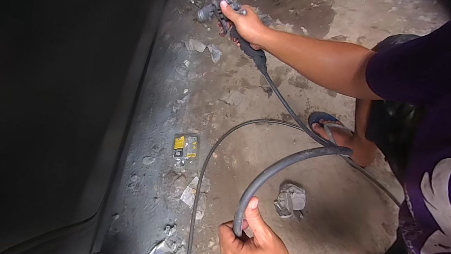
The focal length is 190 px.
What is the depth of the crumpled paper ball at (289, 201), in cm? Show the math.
Edge pixels: (287, 182), (287, 218)
True span ≈ 13.3 cm
Span in pixels = 218 − 182 = 36 px
Depth = focal length × true span ÷ span in pixels = 190 × 13.3 ÷ 36 = 70.2 cm
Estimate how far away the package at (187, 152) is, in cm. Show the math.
Edge pixels: (182, 133), (182, 167)
True span ≈ 15.2 cm
Span in pixels = 167 − 133 = 34 px
Depth = focal length × true span ÷ span in pixels = 190 × 15.2 ÷ 34 = 84.9 cm
